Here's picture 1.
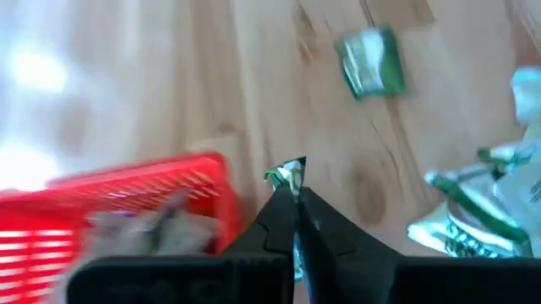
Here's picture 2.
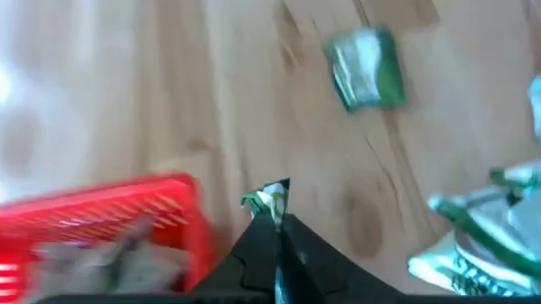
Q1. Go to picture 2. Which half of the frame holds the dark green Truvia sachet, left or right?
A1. right

